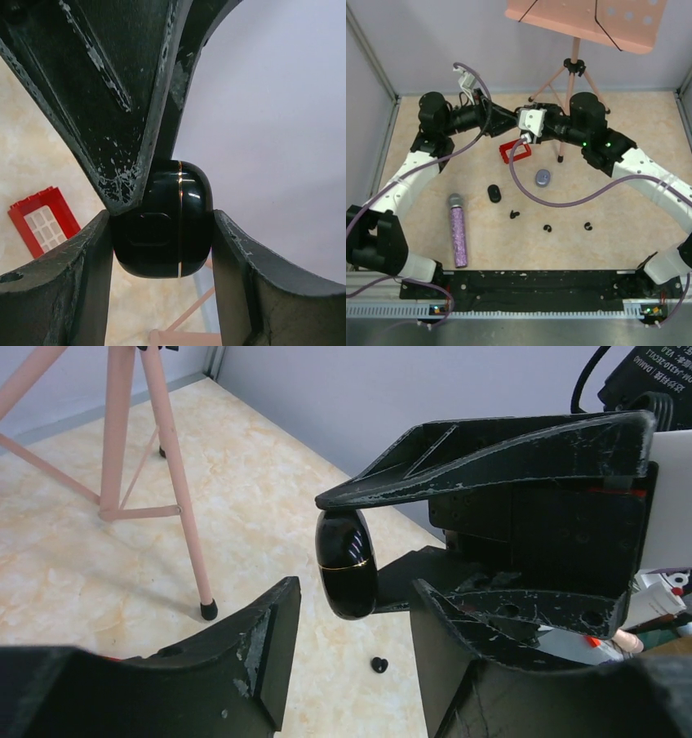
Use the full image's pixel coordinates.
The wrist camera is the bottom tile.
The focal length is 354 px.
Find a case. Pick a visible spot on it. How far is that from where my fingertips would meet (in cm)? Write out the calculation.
Where the fingertips would meet: at (351, 587), depth: about 14.9 cm
Case: at (347, 563), depth: about 13.7 cm
Forward = object depth - fingertip depth = 13.7 - 14.9 = -1.2 cm
Right of the fingertips: about -0.2 cm
Down from the fingertips: about -1.1 cm
Straight-line distance = sqrt(forward^2 + right^2 + down^2) = sqrt((-1.2)^2 + (-0.2)^2 + (-1.1)^2) = 1.6 cm
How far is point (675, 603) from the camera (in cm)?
93.3
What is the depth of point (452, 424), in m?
0.17
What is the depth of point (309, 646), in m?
0.50
